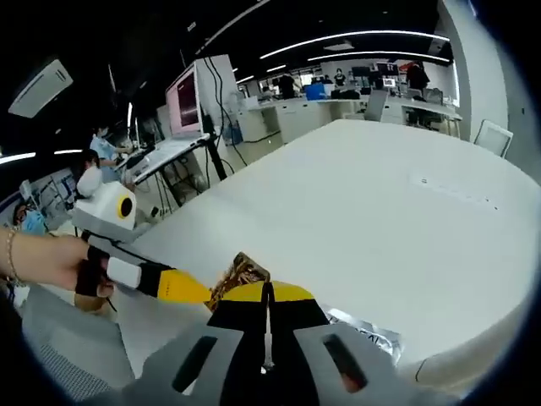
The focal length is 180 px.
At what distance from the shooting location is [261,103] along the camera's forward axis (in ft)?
10.965

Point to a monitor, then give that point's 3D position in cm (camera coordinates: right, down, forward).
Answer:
[184, 103], at (-28.2, -33.8, 48.9)

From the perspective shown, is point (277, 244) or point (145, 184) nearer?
point (277, 244)

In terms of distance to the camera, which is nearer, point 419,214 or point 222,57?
point 419,214

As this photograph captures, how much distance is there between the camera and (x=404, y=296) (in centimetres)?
13.8

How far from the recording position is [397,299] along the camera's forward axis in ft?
0.458

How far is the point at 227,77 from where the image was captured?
3.546m

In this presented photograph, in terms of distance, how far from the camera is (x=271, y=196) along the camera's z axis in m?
0.379

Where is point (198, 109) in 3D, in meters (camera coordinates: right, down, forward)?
(-0.205, -0.276, 0.444)

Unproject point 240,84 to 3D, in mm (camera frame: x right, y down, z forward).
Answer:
(-810, -3510, 4369)

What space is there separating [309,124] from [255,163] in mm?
2165

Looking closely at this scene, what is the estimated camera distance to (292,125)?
258.0cm

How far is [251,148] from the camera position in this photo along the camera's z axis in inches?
128.23

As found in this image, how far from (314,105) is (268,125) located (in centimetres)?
150.2

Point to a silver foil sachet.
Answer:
[365,334]

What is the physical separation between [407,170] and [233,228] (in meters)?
0.418

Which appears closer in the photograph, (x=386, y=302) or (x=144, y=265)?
(x=144, y=265)

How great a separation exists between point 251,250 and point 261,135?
3.568 m

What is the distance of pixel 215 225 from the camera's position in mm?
340
